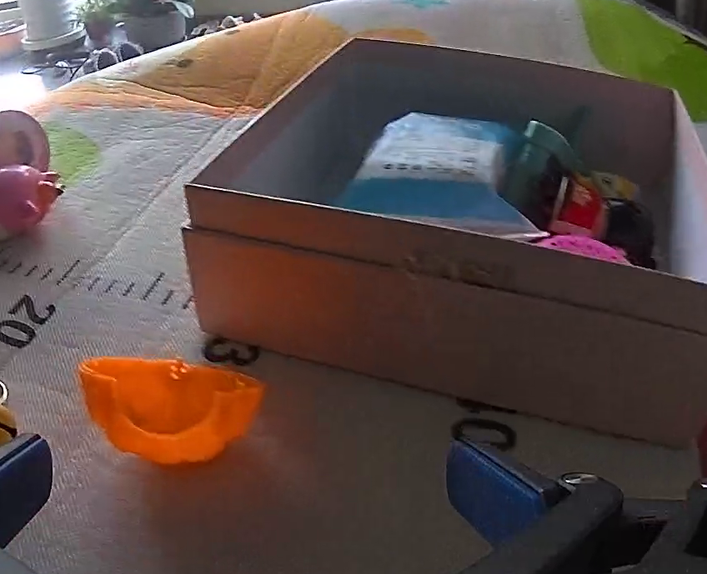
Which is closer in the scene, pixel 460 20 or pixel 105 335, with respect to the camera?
pixel 105 335

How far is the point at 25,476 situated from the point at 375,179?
20.5 cm

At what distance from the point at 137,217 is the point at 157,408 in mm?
171

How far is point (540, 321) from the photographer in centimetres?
19.2

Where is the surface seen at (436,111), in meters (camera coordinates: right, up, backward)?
(0.051, 0.103, -0.356)

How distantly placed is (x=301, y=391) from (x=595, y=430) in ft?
0.365

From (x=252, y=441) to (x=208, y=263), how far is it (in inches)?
2.64

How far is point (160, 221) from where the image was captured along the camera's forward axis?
321 millimetres

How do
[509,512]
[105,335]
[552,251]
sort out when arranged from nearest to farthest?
1. [509,512]
2. [552,251]
3. [105,335]

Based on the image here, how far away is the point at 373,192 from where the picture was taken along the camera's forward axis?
26.9 cm

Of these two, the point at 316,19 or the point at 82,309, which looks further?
the point at 316,19

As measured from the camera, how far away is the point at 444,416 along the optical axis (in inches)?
8.62

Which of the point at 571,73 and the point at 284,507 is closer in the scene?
the point at 284,507

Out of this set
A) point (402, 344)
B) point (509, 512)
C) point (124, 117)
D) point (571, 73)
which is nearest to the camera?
point (509, 512)

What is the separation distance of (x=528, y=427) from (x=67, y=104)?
431 millimetres

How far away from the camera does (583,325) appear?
0.188 metres

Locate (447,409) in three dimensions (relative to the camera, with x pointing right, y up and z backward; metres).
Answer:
(0.035, -0.044, -0.222)

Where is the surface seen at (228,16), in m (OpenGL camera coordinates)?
(-0.510, 1.181, -2.482)

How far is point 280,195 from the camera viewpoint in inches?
11.24

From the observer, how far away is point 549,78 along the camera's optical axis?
32.9 centimetres

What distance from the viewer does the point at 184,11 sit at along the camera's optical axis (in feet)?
7.449

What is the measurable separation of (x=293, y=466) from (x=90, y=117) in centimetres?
35.1

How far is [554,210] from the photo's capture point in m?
0.279
